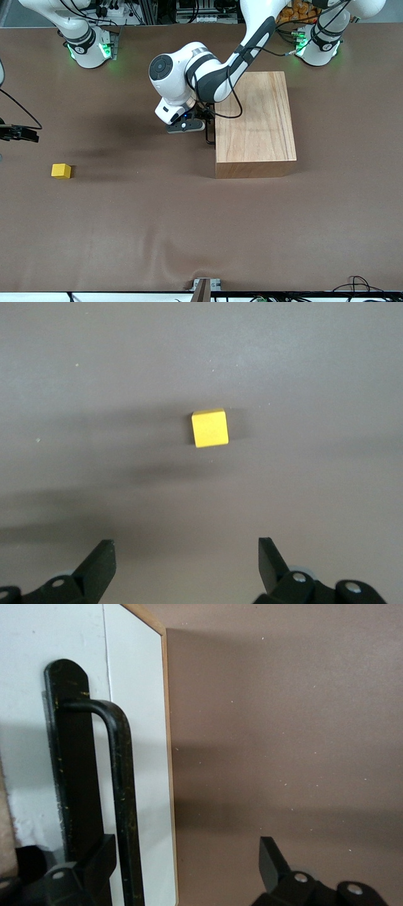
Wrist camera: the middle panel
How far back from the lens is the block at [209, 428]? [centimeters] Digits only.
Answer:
37.1
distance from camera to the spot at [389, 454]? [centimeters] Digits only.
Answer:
41.4
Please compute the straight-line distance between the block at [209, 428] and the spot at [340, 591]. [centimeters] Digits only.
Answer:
29.5
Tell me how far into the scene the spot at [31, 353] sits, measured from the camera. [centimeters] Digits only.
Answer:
38.7
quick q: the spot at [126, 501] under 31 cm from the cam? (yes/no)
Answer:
no
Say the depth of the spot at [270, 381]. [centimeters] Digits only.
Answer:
38.8
